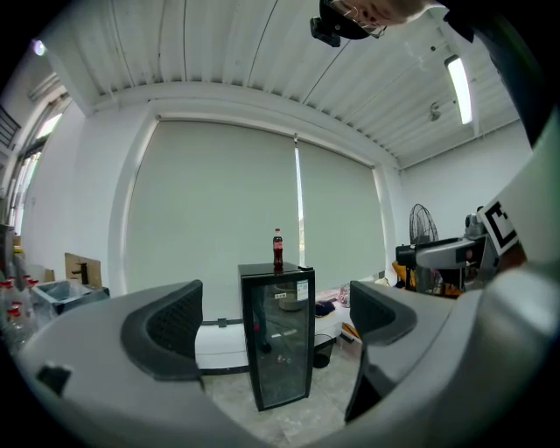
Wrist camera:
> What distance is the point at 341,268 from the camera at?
Approx. 1.49 m.
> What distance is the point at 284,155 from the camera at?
Approx. 1.43 m.
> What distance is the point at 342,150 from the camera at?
Approx. 1.78 m.
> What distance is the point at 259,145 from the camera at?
Approx. 1.33 m.
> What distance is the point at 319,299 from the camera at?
Approx. 1.34 m.
